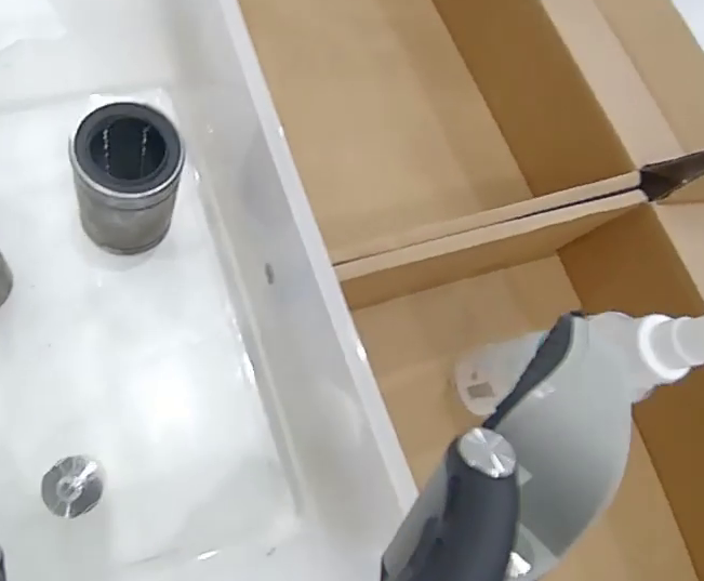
Which has the lower depth value, the small metal disc at (74,485) or the bin floor at (218,357)?
1: the small metal disc
2: the bin floor
1
What's the camera depth reading for the surface at (628,188)?
1: 327 millimetres
2: 683 millimetres
1
From where this photo was taken, how far away is the surface at (440,274)?
1: 213 millimetres
2: 305 millimetres
3: 149 millimetres
2
For this image, determine the depth of the surface at (295,225).
1: 128 millimetres
2: 206 millimetres
2
